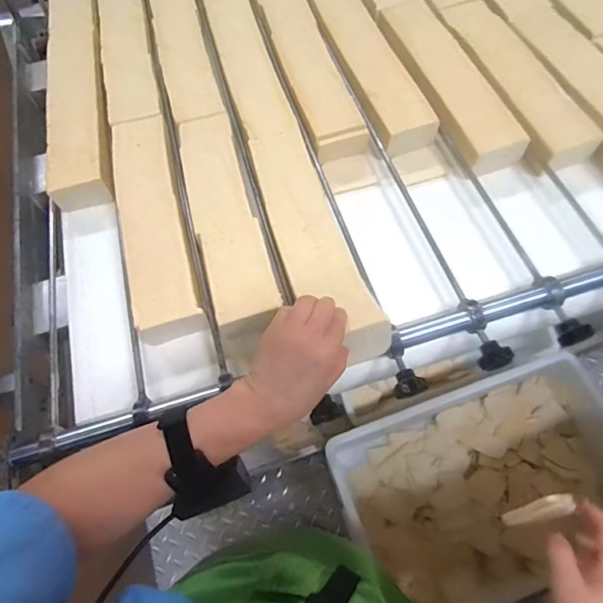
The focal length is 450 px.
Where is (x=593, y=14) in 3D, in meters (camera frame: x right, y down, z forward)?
(0.456, -0.448, 0.697)

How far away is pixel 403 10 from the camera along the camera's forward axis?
73.4 centimetres

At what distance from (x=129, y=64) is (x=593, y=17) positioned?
0.731 metres

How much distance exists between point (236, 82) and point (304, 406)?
1.689 feet

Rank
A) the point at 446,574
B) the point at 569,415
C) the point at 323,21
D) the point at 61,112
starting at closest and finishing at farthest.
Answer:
the point at 61,112
the point at 323,21
the point at 446,574
the point at 569,415

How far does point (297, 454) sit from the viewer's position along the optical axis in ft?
4.441

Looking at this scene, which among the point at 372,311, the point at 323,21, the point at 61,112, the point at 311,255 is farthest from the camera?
the point at 323,21

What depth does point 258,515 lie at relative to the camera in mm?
1307

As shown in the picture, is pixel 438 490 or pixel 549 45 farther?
pixel 438 490

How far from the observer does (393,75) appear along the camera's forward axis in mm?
679

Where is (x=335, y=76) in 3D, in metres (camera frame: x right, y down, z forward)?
(0.051, -0.345, 0.677)

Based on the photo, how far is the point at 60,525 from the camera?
31.6 centimetres

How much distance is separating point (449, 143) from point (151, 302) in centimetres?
47.3

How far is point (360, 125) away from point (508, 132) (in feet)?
0.649

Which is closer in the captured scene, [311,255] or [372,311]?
[372,311]

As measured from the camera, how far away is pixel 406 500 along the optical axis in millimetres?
1125

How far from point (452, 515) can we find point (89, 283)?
0.928 metres

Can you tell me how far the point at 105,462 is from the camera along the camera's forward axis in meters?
0.367

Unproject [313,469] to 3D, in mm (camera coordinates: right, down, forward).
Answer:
(33, 478, 1335)

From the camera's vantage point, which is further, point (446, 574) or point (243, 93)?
point (446, 574)

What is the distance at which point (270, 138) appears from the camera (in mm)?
630

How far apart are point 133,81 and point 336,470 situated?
3.018ft

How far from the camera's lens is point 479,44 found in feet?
2.245
